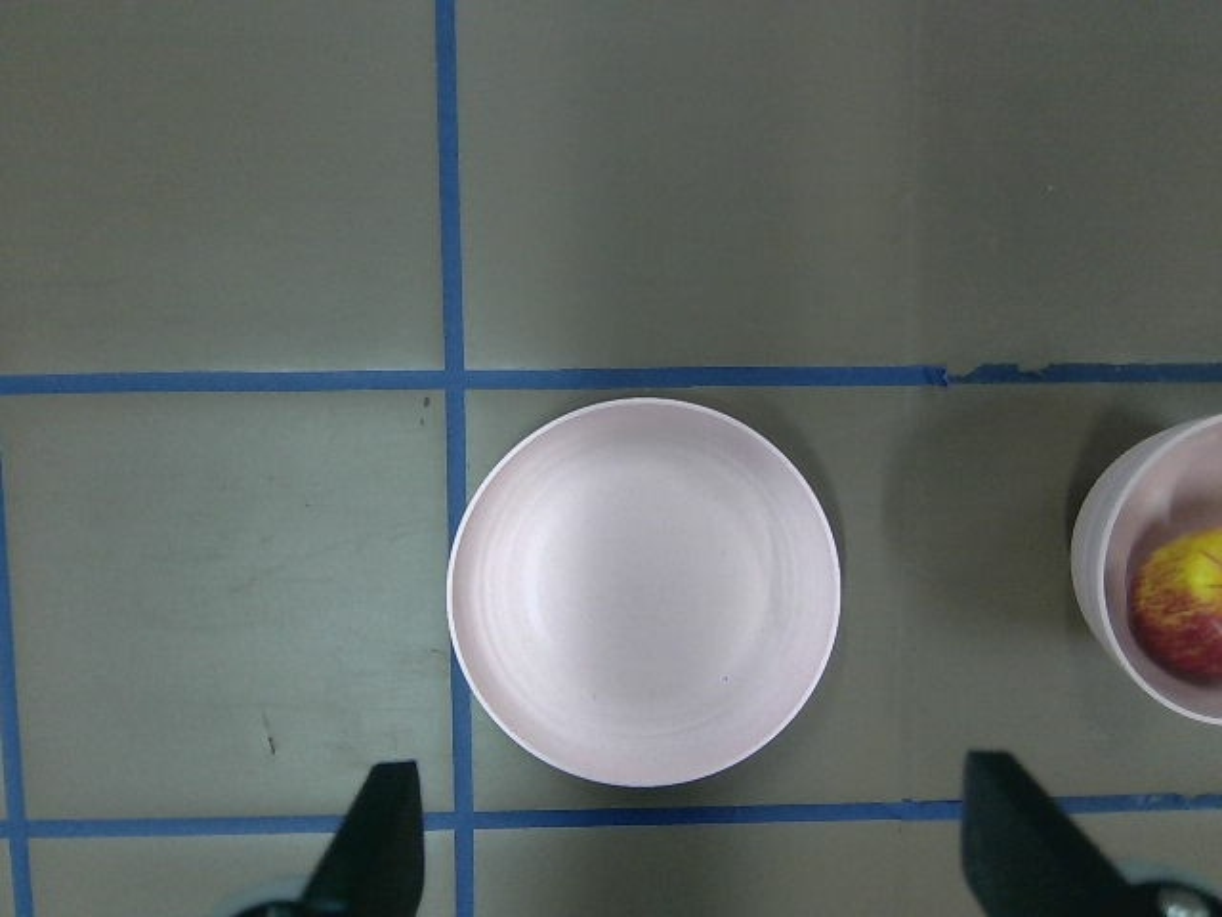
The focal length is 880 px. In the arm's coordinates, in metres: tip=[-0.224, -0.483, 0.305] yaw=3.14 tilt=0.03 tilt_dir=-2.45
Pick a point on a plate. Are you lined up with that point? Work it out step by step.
Plate: pixel (644, 595)
Where the gripper would land: (624, 521)
Offset right in the picture ≈ 0.010 m
Offset up in the picture ≈ -0.040 m
Picture right, in the arm's axes = (cos(yaw), sin(yaw)) = (cos(3.14), sin(3.14)) = (-1.000, 0.002)
Picture up, in the arm's axes = (-sin(yaw), cos(yaw)) = (-0.002, -1.000)
Move = offset right · picture right + offset up · picture up = 0.010 · (-1.000, 0.002) + (-0.040) · (-0.002, -1.000) = (-0.010, 0.040) m
Target = tip + move = (-0.224, -0.483) + (-0.010, 0.040) = (-0.234, -0.443) m
Length of the move = √((-0.010)² + 0.040²) = 0.041 m
Lined up (within 0.02 m)? 0.041 ≥ 0.02, so no
